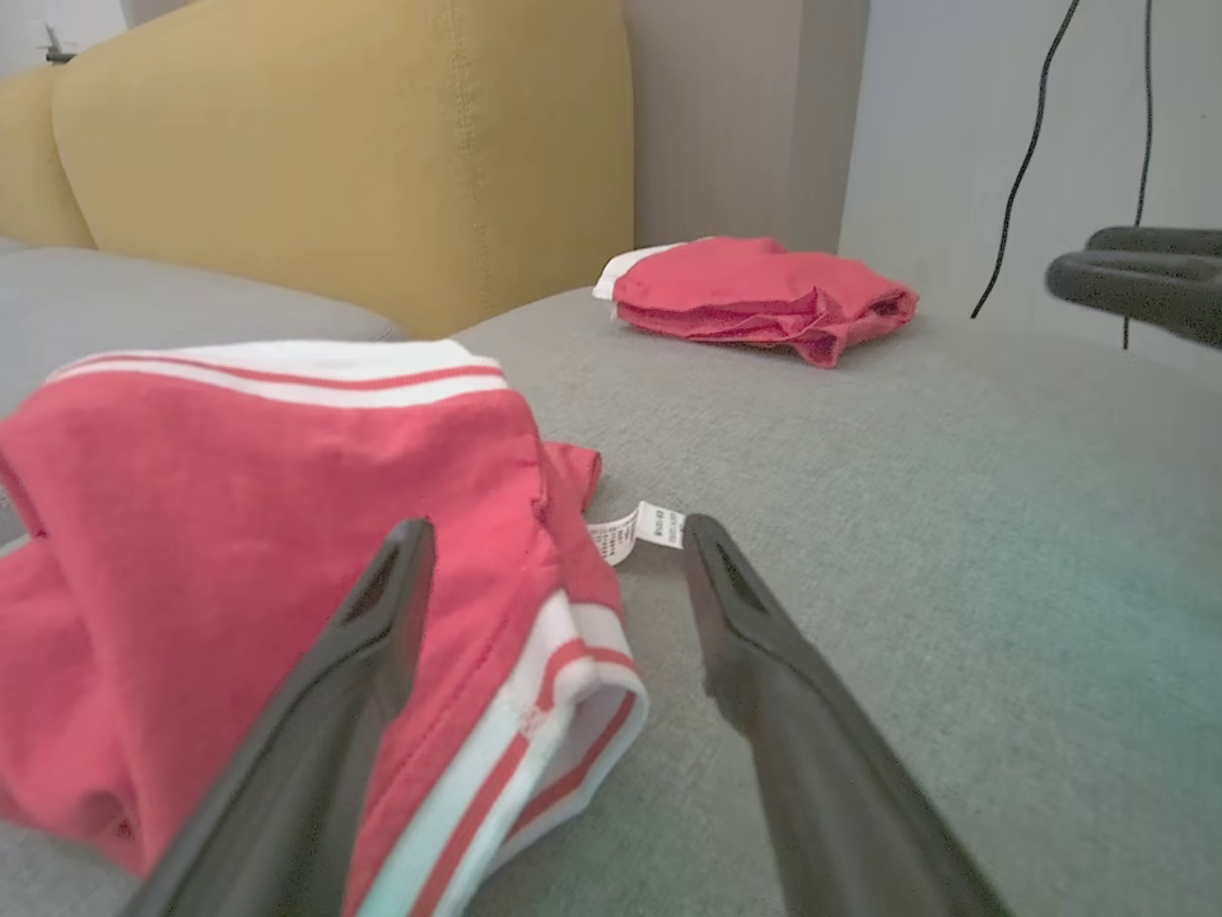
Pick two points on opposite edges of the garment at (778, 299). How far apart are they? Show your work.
Physical span ≈ 18.1 cm
Opposite edges: (607, 265), (904, 324)
Apparent span = √((904 - 607)² + (324 - 265)²) = 303 px
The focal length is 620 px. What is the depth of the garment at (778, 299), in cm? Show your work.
Depth = focal length × physical span / apparent span = 620 × 18.1 / 303 = 37.0 cm
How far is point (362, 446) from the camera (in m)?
0.128
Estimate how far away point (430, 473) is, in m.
0.132
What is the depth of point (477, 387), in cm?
14.3
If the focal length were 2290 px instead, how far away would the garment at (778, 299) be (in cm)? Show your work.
Depth = focal length × physical span / apparent span = 2290 × 18.1 / 303 = 136.8 cm
